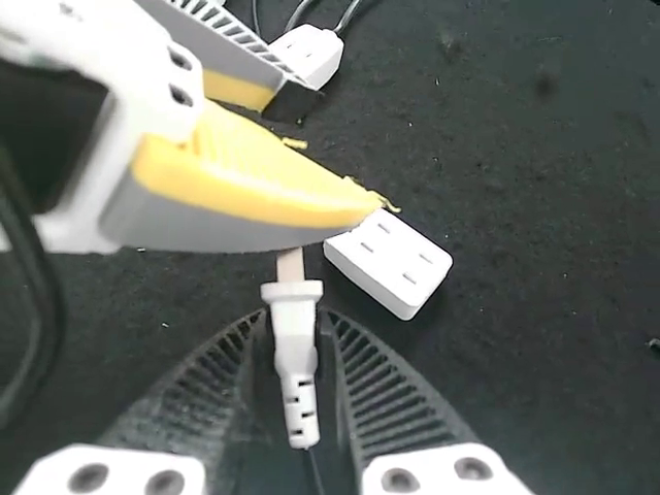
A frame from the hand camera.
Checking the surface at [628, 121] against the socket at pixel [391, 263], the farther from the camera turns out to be the surface at [628, 121].
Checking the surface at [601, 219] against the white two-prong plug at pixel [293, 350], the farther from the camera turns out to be the surface at [601, 219].
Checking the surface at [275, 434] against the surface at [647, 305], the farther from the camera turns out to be the surface at [647, 305].
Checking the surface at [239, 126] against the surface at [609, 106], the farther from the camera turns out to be the surface at [609, 106].
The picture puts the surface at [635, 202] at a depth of 23.4 centimetres.
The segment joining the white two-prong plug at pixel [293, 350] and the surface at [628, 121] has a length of 24.5 centimetres.
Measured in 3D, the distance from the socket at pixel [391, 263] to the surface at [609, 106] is 17.6 centimetres.
